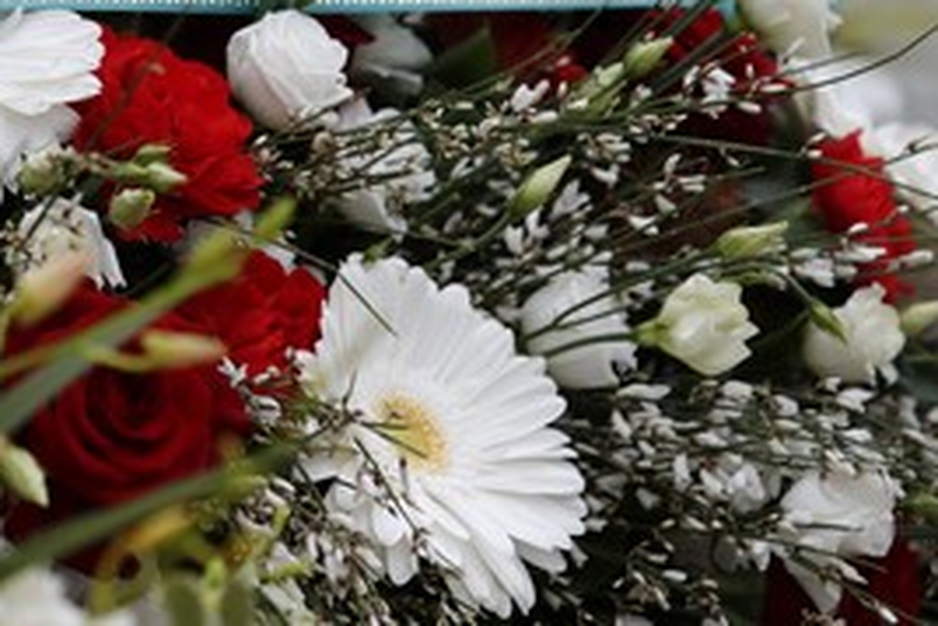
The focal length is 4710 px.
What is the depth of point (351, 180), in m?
1.295
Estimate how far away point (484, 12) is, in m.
1.393
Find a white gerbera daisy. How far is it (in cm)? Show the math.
Position in the image: (442, 438)
Opposite edges: (351, 264), (530, 606)
Span in the image = √((530 − 351)² + (606 − 264)²) = 386 px
True span ≈ 10.3 cm
Distance from the camera = focal length × true span ÷ span in the image = 4710 × 10.3 ÷ 386 = 125.7 cm
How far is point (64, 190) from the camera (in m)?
1.257
